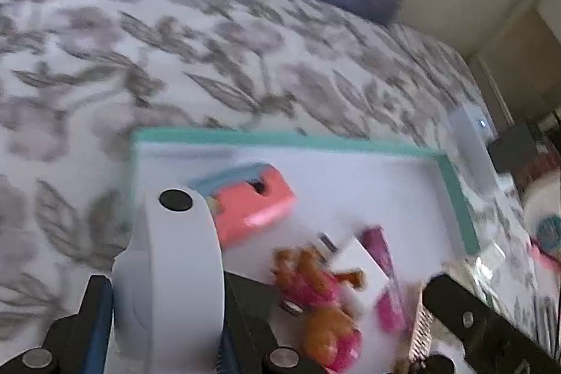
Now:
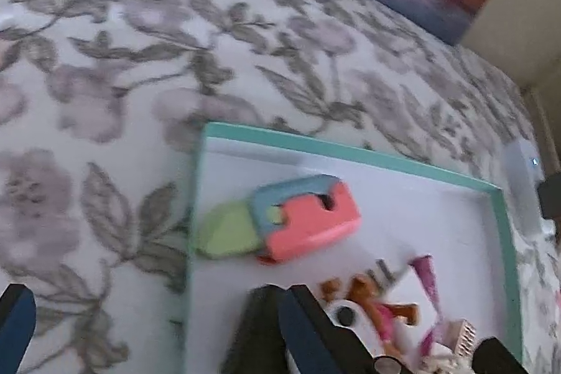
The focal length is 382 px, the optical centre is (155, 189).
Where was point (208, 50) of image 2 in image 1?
[140, 66]
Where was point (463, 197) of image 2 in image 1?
[408, 166]
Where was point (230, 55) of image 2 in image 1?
[160, 67]
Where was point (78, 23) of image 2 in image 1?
[20, 57]
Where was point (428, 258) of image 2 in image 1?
[378, 227]
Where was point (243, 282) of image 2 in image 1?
hidden
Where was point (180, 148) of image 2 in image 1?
[118, 157]
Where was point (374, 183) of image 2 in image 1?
[310, 165]
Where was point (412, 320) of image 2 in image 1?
[359, 285]
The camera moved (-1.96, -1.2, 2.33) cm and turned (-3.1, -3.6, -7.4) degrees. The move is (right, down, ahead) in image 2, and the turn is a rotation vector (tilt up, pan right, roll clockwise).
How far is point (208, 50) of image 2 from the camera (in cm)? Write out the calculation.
Match in image 1: (140, 66)
Lens distortion: too large to triangulate
Depth ≈ 27.0 cm
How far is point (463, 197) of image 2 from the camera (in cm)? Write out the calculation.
Match in image 1: (408, 166)
Lens distortion: too large to triangulate
Depth ≈ 25.3 cm
